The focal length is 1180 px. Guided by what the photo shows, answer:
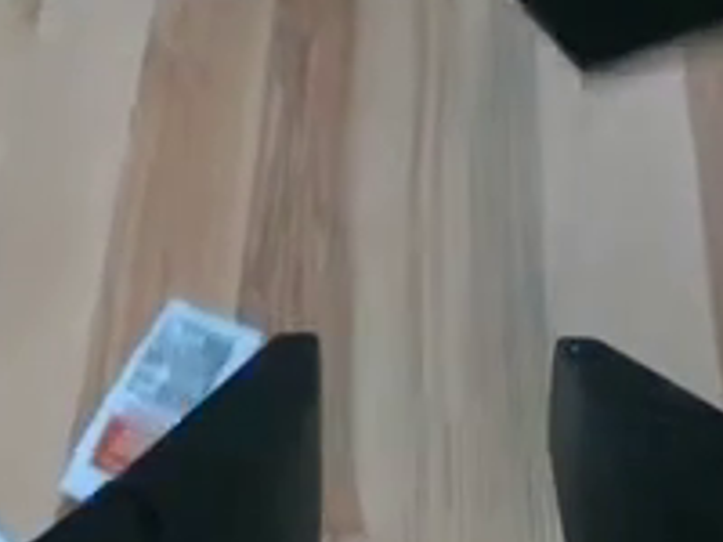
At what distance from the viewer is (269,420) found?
8.7 cm

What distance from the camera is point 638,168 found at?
34.0 centimetres

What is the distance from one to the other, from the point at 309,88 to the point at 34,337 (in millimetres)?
115

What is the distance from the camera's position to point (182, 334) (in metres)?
0.34

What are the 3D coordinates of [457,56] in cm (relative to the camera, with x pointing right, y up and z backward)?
(3.0, 6.9, -37.0)

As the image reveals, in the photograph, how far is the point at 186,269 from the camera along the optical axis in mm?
348

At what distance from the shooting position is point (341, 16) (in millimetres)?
387

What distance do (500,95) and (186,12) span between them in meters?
0.12

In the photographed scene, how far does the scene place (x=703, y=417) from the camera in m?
0.09

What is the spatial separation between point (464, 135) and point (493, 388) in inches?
3.24

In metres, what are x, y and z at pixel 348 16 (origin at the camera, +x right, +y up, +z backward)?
(-0.004, 0.085, -0.386)

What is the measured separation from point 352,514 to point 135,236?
11.2 centimetres

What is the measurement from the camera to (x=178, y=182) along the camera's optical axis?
0.36 meters

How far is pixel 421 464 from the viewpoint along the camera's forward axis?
308 millimetres

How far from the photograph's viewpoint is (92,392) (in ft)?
1.10

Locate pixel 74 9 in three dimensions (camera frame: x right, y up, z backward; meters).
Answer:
(-0.103, 0.093, -0.409)

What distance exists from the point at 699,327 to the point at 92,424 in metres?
0.17
